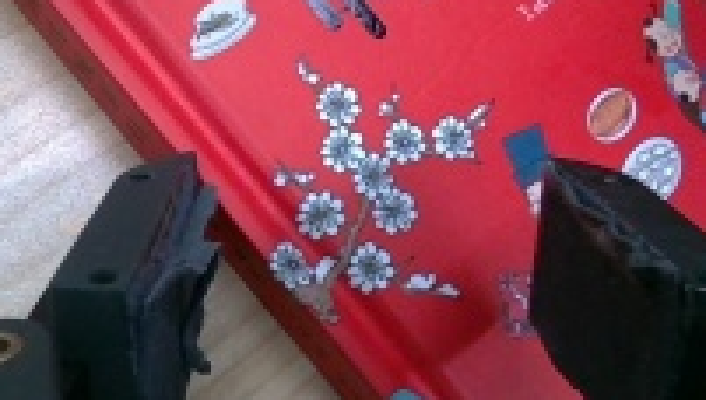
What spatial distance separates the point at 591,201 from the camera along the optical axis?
0.084m

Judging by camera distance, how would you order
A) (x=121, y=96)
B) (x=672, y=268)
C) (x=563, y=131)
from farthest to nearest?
(x=563, y=131)
(x=121, y=96)
(x=672, y=268)

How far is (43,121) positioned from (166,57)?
2.4cm

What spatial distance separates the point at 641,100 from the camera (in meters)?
0.131

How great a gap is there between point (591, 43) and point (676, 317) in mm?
75

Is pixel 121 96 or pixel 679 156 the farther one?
pixel 679 156

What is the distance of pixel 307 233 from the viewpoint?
0.095m

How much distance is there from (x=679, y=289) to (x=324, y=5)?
6.2 centimetres

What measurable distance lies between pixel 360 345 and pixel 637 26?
8.1cm

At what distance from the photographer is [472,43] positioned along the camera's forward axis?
117 millimetres

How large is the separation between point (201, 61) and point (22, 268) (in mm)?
36

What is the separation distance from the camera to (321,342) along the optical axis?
0.312 feet

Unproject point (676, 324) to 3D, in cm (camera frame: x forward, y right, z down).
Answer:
(6.5, 2.7, 1.0)

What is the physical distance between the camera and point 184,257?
7.8 centimetres

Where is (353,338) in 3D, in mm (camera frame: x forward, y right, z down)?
(93, 0, 17)

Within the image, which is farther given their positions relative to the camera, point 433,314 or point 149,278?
point 433,314

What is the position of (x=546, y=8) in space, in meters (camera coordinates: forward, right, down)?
(0.128, 0.031, -0.031)

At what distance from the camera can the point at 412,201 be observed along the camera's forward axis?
10.2cm

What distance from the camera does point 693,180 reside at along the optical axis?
0.130 m

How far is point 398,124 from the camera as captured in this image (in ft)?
0.344

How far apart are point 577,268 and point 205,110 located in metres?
0.048

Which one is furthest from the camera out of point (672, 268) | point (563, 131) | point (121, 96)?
point (563, 131)

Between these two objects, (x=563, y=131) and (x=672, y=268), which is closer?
(x=672, y=268)
